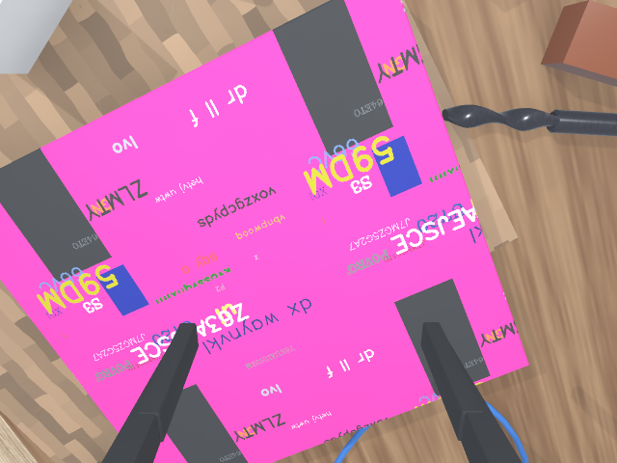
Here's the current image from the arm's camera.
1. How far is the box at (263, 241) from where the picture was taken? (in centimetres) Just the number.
24.7
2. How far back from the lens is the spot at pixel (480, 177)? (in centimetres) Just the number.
26.8
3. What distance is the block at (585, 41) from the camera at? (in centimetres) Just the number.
22.4
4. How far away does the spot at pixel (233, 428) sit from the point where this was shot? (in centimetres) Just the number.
28.9
